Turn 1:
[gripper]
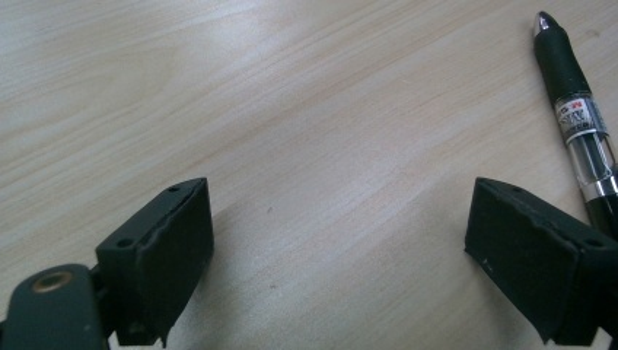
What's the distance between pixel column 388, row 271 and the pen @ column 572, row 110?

95 mm

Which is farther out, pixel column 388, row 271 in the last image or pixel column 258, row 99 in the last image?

pixel column 258, row 99 in the last image

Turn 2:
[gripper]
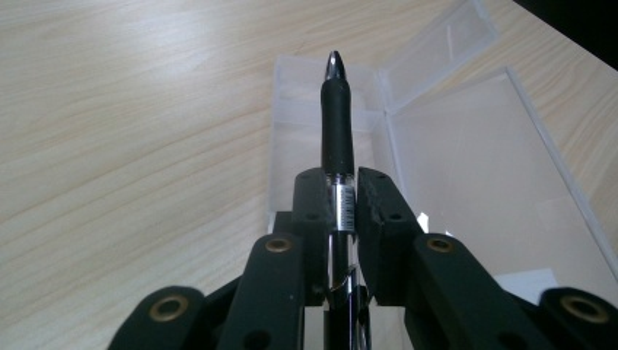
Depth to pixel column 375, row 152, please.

209 mm

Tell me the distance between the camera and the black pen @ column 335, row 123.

108 mm

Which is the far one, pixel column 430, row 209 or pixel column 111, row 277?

pixel column 430, row 209

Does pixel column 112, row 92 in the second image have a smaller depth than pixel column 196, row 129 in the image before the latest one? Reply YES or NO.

NO

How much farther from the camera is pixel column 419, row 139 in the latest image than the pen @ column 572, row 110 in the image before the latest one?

102 mm

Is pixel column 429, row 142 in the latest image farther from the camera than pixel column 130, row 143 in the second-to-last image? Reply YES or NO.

YES

